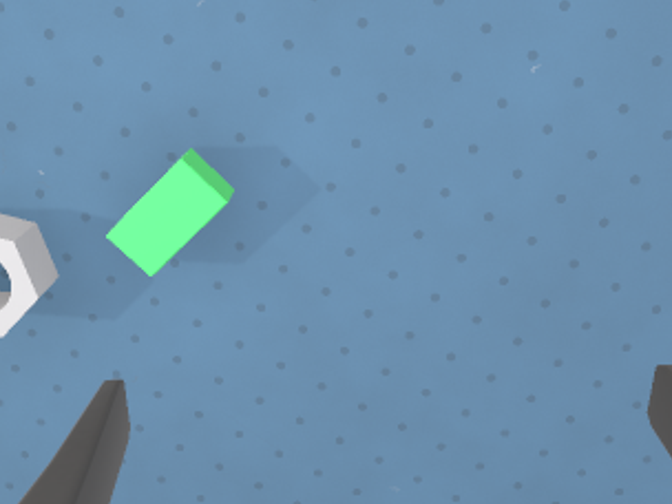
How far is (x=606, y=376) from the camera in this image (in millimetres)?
301

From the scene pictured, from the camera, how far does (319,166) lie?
0.275 meters

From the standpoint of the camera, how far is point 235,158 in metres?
0.275

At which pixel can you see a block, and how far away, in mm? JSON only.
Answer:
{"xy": [171, 213], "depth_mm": 265}

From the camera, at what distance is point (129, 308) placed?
0.297 m

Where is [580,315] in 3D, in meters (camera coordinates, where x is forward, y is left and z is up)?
(0.292, -0.091, -0.023)

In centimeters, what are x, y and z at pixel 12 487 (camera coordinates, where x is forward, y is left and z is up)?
(32.9, 13.7, -10.0)

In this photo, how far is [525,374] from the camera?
0.302m

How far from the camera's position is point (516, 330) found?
0.969 feet

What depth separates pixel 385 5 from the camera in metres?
0.255

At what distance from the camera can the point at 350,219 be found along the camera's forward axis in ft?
0.924
